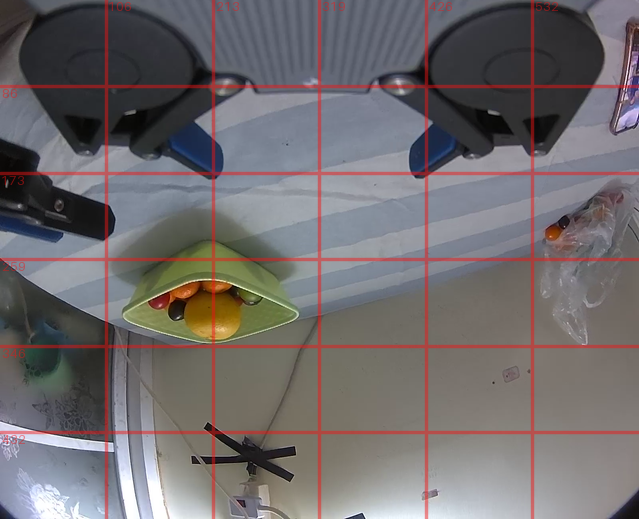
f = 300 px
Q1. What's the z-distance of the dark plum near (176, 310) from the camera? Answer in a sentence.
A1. The dark plum near (176, 310) sits 31.4 centimeters from the camera.

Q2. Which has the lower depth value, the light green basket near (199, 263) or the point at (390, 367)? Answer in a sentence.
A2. Between the light green basket near (199, 263) and the point at (390, 367), the lens is nearest to the light green basket near (199, 263).

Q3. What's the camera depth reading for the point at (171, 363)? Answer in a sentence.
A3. Relative to the camera, the point at (171, 363) sits at a depth of 59.2 centimeters.

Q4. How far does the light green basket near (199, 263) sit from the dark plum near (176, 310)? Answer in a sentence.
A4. The actual distance between the dark plum near (176, 310) and the light green basket near (199, 263) is close to 9.6 centimeters.

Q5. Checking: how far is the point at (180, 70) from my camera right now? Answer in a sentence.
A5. From the viewpoint of this photo, the point at (180, 70) is 5.0 centimeters away.

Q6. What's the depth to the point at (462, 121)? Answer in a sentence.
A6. The distance between the camera and the point at (462, 121) comes out to 7.2 centimeters.

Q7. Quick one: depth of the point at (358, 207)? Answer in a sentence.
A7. Relative to the camera, the point at (358, 207) sits at a depth of 28.8 centimeters.

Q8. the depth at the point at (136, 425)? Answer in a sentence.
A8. In this image, the depth of the point at (136, 425) is roughly 48.4 centimeters.

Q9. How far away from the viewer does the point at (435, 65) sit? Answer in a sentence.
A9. The point at (435, 65) appears at a camera distance of 5.0 centimeters.

